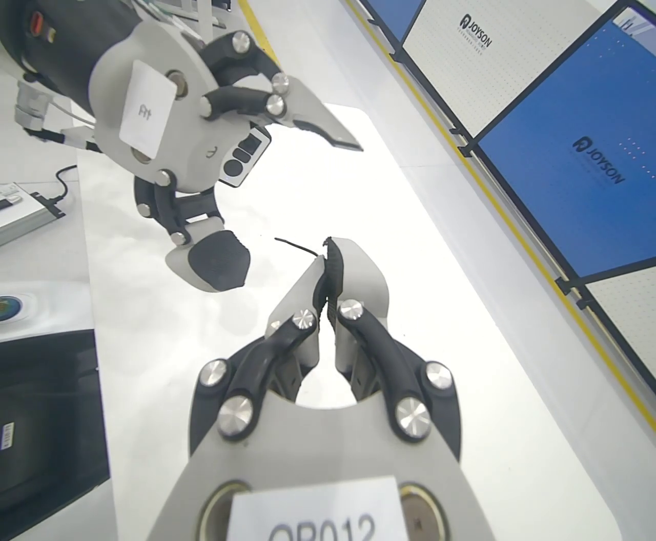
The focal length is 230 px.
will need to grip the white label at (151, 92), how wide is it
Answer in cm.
about 2.2 cm
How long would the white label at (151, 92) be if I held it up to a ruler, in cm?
about 3.8 cm
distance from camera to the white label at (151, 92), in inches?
about 4.3 in
